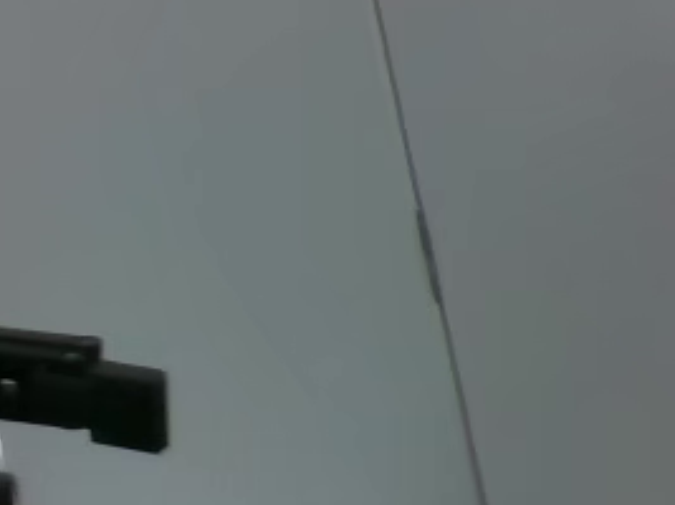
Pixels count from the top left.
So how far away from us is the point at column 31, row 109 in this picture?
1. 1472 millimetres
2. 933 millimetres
2
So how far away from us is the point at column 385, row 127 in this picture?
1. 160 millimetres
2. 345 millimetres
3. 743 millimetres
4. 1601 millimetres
3
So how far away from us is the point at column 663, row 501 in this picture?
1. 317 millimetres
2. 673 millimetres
2
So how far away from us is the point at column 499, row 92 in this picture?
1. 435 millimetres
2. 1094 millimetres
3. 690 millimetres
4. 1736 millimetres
3
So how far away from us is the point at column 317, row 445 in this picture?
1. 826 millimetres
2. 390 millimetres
1
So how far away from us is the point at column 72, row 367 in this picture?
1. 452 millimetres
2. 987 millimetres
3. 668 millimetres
1
